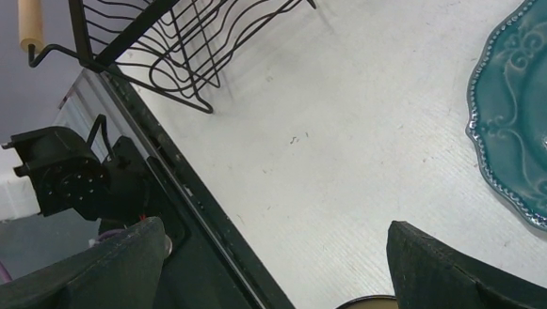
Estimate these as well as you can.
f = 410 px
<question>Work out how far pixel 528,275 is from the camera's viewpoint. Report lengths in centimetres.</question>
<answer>27.0 centimetres.</answer>
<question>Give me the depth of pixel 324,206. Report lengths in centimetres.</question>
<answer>37.4 centimetres.</answer>
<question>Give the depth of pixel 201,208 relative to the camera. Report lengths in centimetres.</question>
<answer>46.2 centimetres.</answer>
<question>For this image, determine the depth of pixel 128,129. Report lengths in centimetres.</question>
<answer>57.8 centimetres.</answer>
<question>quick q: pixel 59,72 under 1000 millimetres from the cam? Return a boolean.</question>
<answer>True</answer>
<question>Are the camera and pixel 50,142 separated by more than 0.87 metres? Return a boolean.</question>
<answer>False</answer>
